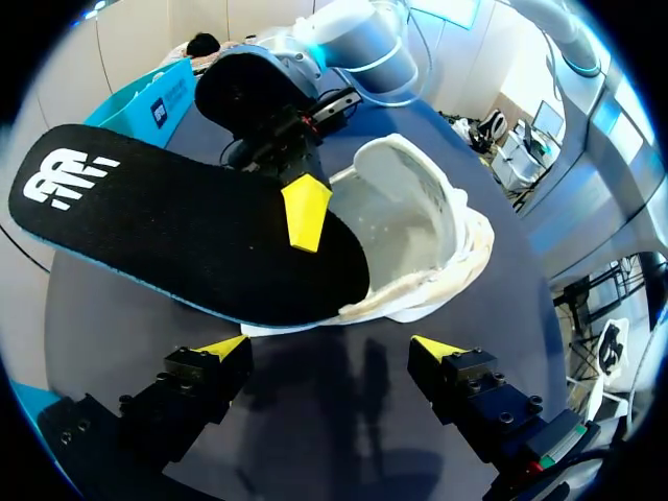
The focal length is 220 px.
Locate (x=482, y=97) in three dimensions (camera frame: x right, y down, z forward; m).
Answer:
(1.826, -1.916, 1.667)

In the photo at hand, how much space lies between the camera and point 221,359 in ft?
0.226

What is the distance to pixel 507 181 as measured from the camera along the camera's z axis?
4.921ft

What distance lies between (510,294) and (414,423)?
21.2 centimetres

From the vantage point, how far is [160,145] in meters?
0.283

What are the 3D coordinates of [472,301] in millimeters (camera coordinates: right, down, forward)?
(167, 54, 221)

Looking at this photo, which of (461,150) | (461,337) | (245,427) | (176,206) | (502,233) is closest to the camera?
(176,206)

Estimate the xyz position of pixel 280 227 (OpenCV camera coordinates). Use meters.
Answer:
(-0.027, -0.015, 0.111)

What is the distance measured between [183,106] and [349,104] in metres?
0.498

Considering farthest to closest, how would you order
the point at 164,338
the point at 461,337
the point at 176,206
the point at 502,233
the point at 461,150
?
the point at 461,150, the point at 502,233, the point at 461,337, the point at 164,338, the point at 176,206

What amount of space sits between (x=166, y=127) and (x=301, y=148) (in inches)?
15.90

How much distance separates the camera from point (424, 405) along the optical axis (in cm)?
16.7

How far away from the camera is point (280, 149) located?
5.58 inches

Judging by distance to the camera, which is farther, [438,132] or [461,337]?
[438,132]

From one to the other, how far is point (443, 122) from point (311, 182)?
508mm

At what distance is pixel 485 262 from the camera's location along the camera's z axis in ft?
0.616

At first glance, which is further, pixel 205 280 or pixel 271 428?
pixel 271 428

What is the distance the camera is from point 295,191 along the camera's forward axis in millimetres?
117

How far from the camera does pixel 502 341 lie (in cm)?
19.9

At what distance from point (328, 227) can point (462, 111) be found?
2.928 metres

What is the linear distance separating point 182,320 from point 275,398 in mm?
121

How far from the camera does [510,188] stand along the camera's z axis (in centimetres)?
152.3

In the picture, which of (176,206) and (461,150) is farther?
(461,150)
